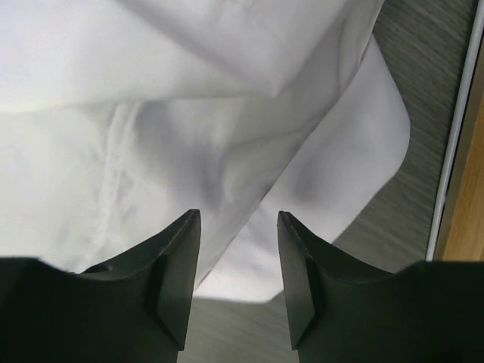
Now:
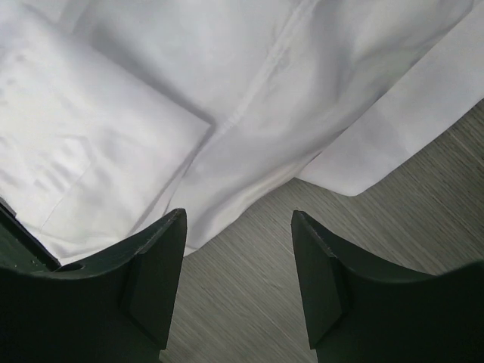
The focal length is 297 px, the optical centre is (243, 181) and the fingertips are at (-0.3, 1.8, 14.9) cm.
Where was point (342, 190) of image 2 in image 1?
[250, 300]
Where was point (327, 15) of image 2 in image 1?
[158, 126]
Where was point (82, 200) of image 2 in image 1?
out of view
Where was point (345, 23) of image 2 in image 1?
[188, 126]
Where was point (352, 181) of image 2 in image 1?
[256, 289]
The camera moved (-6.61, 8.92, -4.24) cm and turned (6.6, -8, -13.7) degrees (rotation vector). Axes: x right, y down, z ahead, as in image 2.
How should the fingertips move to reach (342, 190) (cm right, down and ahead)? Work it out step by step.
Match in image 1: (250, 300)
Lens distortion: small
With the camera's turn undone = (250, 300) rotated by (-6.6, 8, 13.7) degrees = (258, 346)
Disparity in y = 346 − 190 = 156 px
Pixels from centre = 346 − 181 = 165 px
Depth = (focal length × move down − pixels from centre × move ahead) ÷ disparity = (297 × 8.92 − 165 × (-4.24)) ÷ 156 = (2649.24 − (-699.6)) ÷ 156 = 3348.84 ÷ 156 = 21.5 cm
Right of the camera = (x − centre x) × depth ÷ focal length = (342 − 243) × 21.5 ÷ 297 = 7.2 cm
Down from the camera = (y − centre y) × depth ÷ focal length = (190 − 181) × 21.5 ÷ 297 = 0.7 cm
From the fingertips = (right, down, depth) − fingertips = (7.2, 0.7, 21.5) − (-0.3, 1.8, 14.9) = (7.5, -1.1, 6.6) cm
If I closed now, would that point be between the fingertips? no
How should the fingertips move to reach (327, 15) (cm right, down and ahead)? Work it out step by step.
Match in image 1: (158, 126)
Lens distortion: small
With the camera's turn undone = (158, 126) rotated by (-6.6, 8, 13.7) degrees = (213, 149)
Disparity in y = 149 − 15 = 134 px
Pixels from centre = 149 − 181 = -32 px
Depth = (focal length × move down − pixels from centre × move ahead) ÷ disparity = (297 × 8.92 − (-32) × (-4.24)) ÷ 134 = (2649.24 − 135.68) ÷ 134 = 2513.56 ÷ 134 = 18.8 cm
Right of the camera = (x − centre x) × depth ÷ focal length = (327 − 243) × 18.8 ÷ 297 = 5.3 cm
Down from the camera = (y − centre y) × depth ÷ focal length = (15 − 181) × 18.8 ÷ 297 = -10.5 cm
From the fingertips = (right, down, depth) − fingertips = (5.3, -10.5, 18.8) − (-0.3, 1.8, 14.9) = (5.6, -12.3, 3.9) cm
If I closed now, would that point be between the fingertips? no
